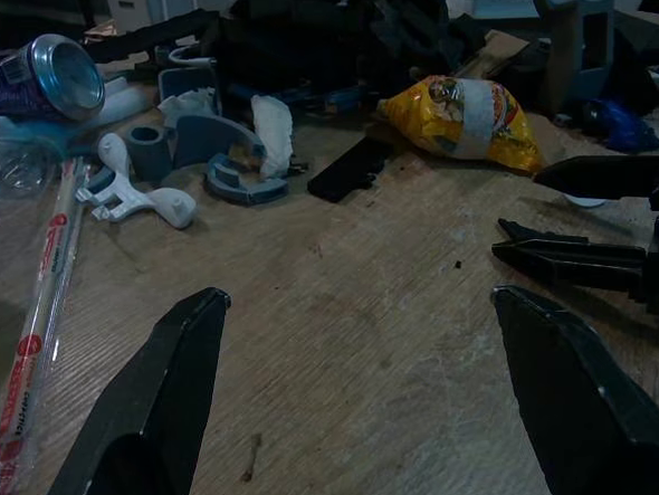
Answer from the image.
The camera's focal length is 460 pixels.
1. how far between the spot at <111, 40> and the spot at <455, 493>
(A) 19.6in
(B) 11.6in
(A) 19.6in
2. Estimate the camera's range to the red-and-white straw wrapper at <44, 266>.
(A) 4.5in
(B) 43.2in
(C) 9.5in
(D) 20.3in
(C) 9.5in
3. For this image, determine the depth of the packet at <461, 120>.
(A) 23.3in
(B) 7.0in
(C) 12.8in
(C) 12.8in
4. Is the distance from the camera to the spot at <194, 70> greater than the distance to the spot at <590, 287>?
(A) Yes
(B) No
(A) Yes
5. I want to know how far the spot at <333, 175> is from the camera.
(A) 12.8in
(B) 26.0in
(C) 108.0in
(D) 53.0in
(A) 12.8in
